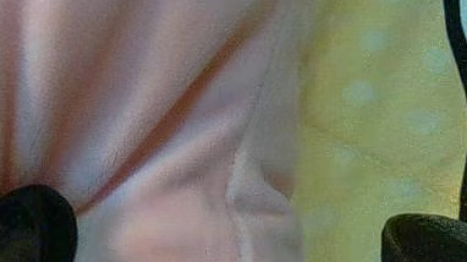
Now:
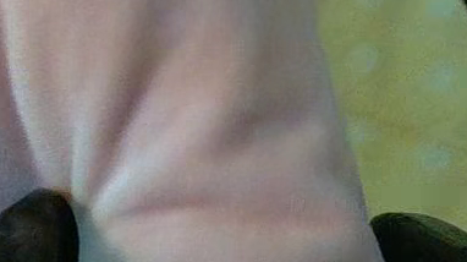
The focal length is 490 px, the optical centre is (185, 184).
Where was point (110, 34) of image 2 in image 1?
[160, 30]
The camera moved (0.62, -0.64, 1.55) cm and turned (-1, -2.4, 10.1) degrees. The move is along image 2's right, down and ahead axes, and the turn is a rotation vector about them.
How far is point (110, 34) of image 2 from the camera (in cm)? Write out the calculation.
In image 1: (160, 30)
Lens distortion: small
Corrected for the turn = (160, 30) rotated by (1, 2.4, -10.1) degrees = (153, 26)
Disparity in x = 153 - 110 = 43 px
Pixels from centre = 153 - 185 = -32 px
Depth = (focal length * move right - pixels from centre * move ahead) / disparity = (490 * 0.62 - (-32) * 1.55) / 43 = (303.8 - (-49.6)) / 43 = 353.4 / 43 = 8.2 cm
